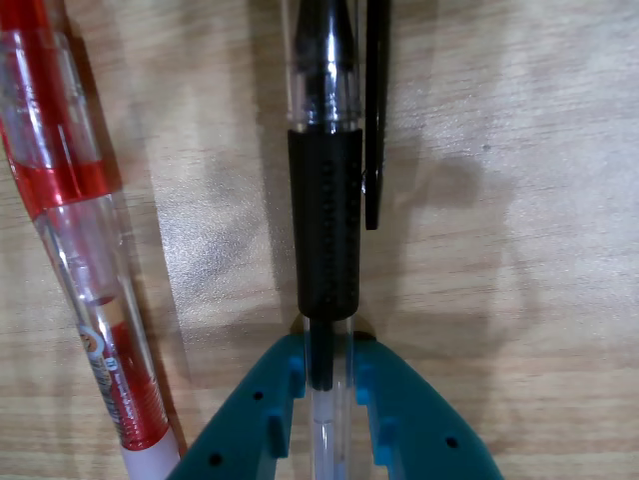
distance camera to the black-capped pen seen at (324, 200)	101 millimeters
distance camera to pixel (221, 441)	87 millimeters
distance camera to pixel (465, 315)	128 millimeters
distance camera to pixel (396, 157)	113 millimeters
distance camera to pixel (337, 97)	93 millimeters
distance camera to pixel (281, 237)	130 millimeters
